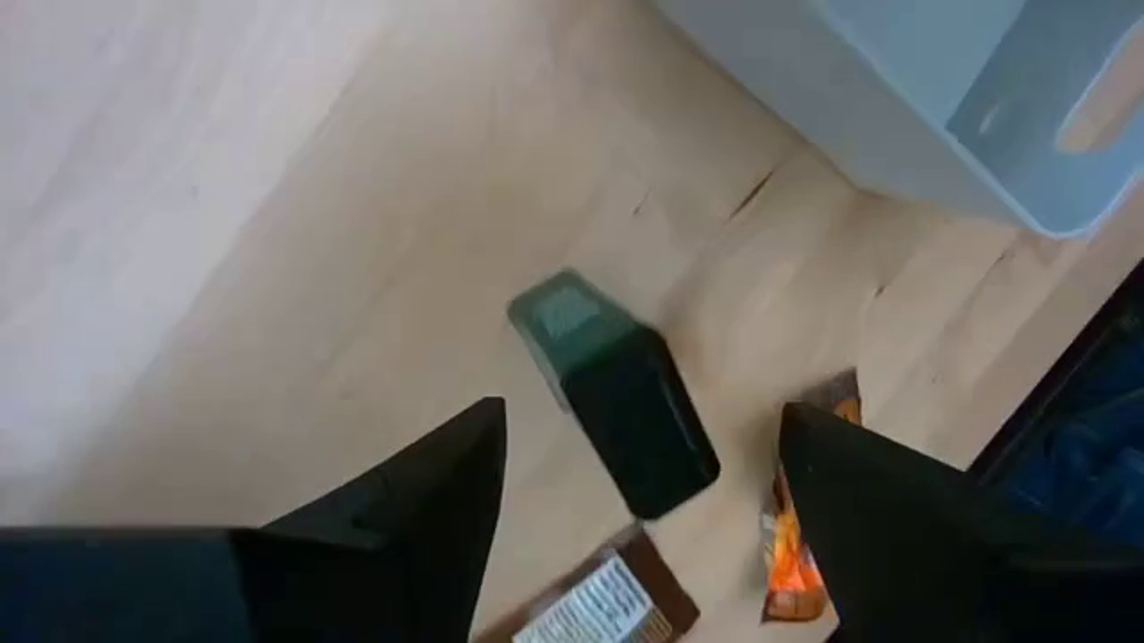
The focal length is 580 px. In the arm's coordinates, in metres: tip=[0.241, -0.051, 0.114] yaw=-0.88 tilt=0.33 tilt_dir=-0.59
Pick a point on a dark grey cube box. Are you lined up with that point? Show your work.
Dark grey cube box: at (617, 404)
Spot straight below the gripper: (552, 350)
Offset right in the picture ≈ 0.014 m
Offset up in the picture ≈ -0.013 m
Picture right, in the arm's axes = (cos(yaw), sin(yaw)) = (cos(-0.88), sin(-0.88)) = (0.637, -0.771)
Picture up, in the arm's axes = (-sin(yaw), cos(yaw)) = (0.771, 0.637)
Move = offset right × picture right + offset up × picture up = 0.014 × (0.637, -0.771) + (-0.013) × (0.771, 0.637) = (-0.001, -0.019) m
Goal = tip + move = (0.241, -0.051) + (-0.001, -0.019) = (0.240, -0.070) m
Distance to move = √((-0.001)² + (-0.019)²) = 0.019 m
Lined up (within 0.02 m)? 0.019 < 0.02, so yes
